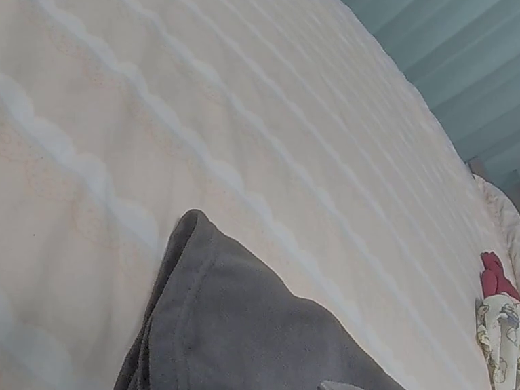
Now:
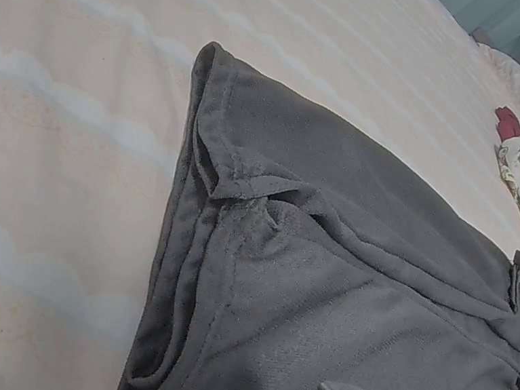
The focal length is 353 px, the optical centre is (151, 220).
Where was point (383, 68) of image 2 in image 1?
[378, 227]
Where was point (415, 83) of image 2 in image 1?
[409, 240]
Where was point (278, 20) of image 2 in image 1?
[275, 172]
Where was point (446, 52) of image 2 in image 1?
[443, 192]
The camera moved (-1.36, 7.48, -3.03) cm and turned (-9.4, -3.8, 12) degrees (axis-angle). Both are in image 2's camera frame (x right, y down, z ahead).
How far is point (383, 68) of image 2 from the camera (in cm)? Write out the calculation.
Same point in image 1: (378, 227)
Lens distortion: too large to triangulate
Estimated depth ≈ 33.0 cm
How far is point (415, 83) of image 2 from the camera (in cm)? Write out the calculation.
Same point in image 1: (409, 240)
Lens distortion: too large to triangulate
Estimated depth ≈ 36.5 cm
